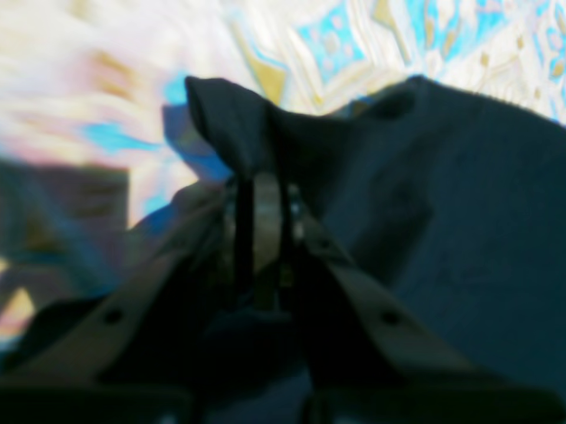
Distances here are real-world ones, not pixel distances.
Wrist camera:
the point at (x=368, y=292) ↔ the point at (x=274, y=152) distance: 7.9 cm
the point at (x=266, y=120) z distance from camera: 13.3 cm
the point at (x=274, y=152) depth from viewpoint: 13.4 cm
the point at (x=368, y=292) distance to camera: 7.2 cm
